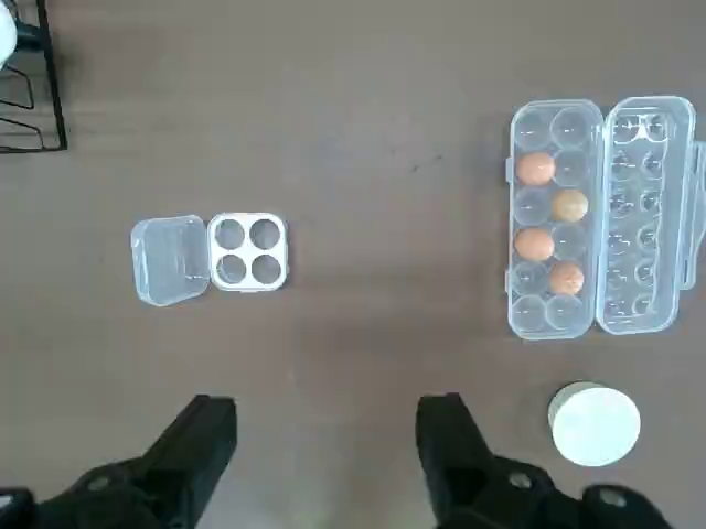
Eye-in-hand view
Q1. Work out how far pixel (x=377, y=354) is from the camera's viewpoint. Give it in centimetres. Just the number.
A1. 60.6

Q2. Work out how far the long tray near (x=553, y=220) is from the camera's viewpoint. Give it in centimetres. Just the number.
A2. 54.2

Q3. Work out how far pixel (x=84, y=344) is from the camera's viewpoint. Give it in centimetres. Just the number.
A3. 61.8

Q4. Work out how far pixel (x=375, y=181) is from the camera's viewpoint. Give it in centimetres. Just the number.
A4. 55.9

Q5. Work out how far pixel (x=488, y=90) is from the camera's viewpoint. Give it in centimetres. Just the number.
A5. 53.3

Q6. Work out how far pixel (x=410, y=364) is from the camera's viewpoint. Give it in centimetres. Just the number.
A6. 60.8

